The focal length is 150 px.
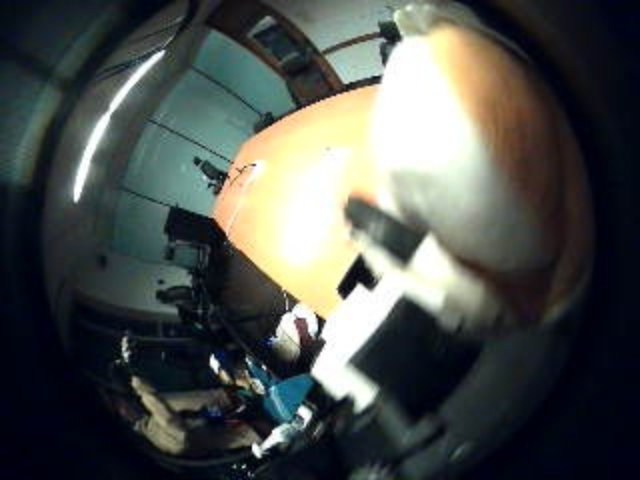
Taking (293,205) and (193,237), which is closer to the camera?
(293,205)

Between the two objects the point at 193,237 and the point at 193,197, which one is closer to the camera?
the point at 193,237

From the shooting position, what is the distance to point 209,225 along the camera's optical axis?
2.790 metres

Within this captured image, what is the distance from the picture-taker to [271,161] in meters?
1.147

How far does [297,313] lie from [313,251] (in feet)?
2.636

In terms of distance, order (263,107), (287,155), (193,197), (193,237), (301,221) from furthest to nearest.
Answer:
1. (193,197)
2. (263,107)
3. (193,237)
4. (287,155)
5. (301,221)

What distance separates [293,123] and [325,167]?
0.811 meters

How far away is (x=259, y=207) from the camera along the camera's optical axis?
103.7 centimetres

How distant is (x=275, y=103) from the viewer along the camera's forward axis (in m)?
3.149

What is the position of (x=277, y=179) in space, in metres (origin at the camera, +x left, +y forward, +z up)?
(0.283, 0.998, 0.401)

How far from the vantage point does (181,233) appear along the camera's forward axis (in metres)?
2.177

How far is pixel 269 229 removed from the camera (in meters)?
0.892

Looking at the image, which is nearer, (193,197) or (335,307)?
(335,307)

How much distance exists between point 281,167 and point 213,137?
16.895 feet

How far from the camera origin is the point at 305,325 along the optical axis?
108.1cm

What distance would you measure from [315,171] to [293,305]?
147.8cm

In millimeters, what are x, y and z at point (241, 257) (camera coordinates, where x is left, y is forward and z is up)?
(1399, 2567, -385)

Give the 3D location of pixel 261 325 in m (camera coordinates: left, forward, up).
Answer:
(0.757, 1.769, -1.199)

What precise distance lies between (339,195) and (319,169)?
9.29 inches

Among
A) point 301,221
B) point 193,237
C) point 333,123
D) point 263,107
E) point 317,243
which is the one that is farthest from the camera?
point 263,107

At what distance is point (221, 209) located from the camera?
1593mm

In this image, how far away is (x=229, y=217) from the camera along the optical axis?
135.0 centimetres

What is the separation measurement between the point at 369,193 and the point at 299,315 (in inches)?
42.59
